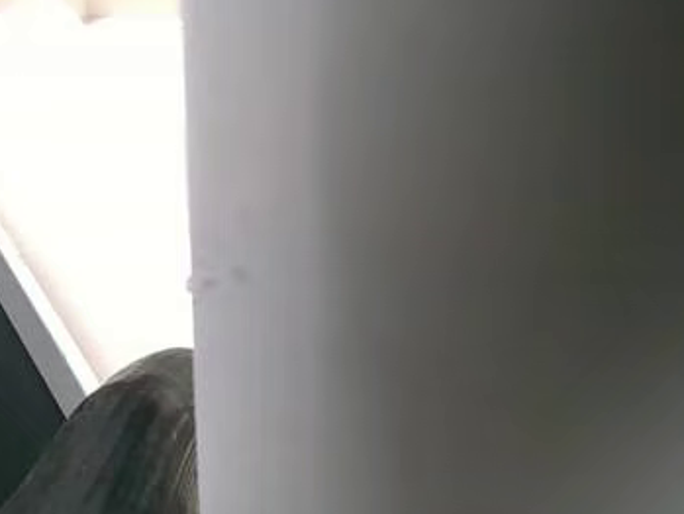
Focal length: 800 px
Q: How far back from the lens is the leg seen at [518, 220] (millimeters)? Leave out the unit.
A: 45
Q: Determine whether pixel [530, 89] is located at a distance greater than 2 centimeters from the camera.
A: Yep.
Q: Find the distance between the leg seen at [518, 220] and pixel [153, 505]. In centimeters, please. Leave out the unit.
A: 3.8
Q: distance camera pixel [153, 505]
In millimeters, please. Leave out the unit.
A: 62
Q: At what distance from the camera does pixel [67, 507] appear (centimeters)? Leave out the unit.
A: 6.1
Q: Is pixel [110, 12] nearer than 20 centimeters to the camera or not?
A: Nope.
